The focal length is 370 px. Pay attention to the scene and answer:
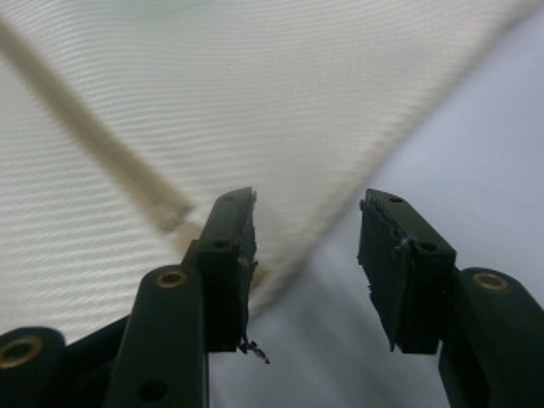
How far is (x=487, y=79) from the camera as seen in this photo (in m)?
0.18

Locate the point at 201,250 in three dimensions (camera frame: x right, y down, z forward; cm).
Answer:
(-1.4, 0.9, 7.4)

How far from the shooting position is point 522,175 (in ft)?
0.51

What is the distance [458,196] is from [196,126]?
122 mm

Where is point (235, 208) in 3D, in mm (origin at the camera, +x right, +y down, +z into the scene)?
(-9, 1, 93)

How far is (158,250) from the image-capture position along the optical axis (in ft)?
0.50

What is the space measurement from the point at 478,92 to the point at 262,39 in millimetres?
114

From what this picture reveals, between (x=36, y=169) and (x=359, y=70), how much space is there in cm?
16.6

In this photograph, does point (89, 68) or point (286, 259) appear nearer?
point (286, 259)

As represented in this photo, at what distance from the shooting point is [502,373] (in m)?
0.05

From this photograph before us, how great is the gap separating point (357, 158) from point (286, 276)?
0.202 ft

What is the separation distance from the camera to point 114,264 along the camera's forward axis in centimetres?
15.0

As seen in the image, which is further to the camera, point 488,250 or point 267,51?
point 267,51

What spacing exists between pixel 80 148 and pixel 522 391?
0.19 meters

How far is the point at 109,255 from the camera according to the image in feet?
0.50

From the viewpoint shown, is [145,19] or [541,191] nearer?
[541,191]

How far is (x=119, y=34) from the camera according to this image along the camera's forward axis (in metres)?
0.21

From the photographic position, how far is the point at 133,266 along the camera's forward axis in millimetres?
149

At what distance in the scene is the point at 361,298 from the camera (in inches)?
5.41

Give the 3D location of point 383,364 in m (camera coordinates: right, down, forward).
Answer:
(0.038, 0.055, 0.126)

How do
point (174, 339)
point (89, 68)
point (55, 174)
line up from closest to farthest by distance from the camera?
point (174, 339) → point (55, 174) → point (89, 68)

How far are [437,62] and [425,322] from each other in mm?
157

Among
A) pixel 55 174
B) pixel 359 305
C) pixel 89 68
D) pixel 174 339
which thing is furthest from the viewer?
pixel 89 68
